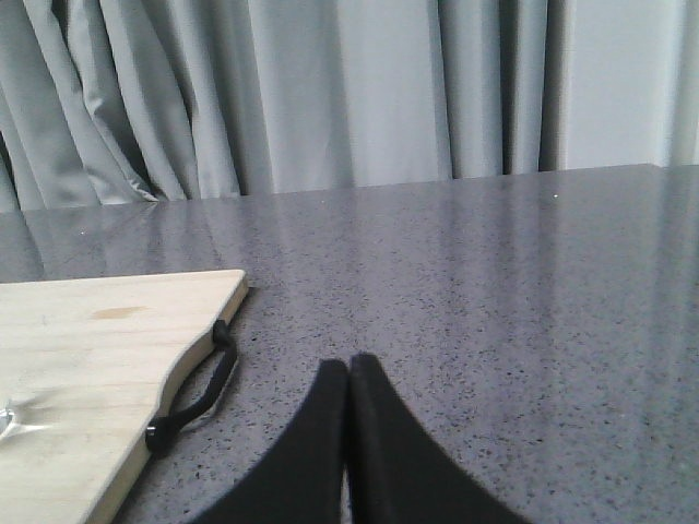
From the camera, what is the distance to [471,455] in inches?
9.29

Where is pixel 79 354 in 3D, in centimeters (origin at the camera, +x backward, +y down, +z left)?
(-32.3, 6.2, 16.4)

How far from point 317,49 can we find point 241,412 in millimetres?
523

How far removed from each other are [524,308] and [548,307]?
0.015 meters

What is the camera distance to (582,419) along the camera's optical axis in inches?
9.90

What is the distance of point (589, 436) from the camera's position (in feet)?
0.791

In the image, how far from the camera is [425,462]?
74 mm

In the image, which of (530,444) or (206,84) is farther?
(206,84)

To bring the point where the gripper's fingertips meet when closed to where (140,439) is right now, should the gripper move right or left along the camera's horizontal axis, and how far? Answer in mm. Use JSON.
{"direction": "left", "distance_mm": 98}

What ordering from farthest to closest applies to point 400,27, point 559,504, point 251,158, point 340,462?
point 251,158 > point 400,27 > point 559,504 > point 340,462

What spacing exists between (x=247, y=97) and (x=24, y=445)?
1.804 ft

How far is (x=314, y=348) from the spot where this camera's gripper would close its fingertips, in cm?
22.3

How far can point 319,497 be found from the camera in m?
0.066

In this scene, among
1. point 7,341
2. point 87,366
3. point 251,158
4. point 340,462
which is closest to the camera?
point 340,462

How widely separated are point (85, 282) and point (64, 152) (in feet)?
1.305

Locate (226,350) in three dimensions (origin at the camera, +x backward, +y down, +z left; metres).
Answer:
(-0.317, 0.059, 0.075)

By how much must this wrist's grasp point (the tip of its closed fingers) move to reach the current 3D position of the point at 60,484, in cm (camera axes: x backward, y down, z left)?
(-10.2, 6.3, 12.0)

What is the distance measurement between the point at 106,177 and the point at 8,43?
0.200m

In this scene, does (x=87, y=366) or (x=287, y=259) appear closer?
(x=87, y=366)

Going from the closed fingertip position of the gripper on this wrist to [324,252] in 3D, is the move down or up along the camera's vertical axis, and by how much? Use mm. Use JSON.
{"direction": "up", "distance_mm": 30}

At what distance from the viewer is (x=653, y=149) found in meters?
0.696

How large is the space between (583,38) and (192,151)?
0.525 meters

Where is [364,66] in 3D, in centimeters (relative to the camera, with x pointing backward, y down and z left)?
(-68.0, -23.4, -1.3)

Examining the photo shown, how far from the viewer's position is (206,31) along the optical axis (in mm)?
678

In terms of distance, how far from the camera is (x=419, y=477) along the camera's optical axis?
70 millimetres

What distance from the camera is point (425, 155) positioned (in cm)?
71.5

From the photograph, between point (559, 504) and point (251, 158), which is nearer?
point (559, 504)
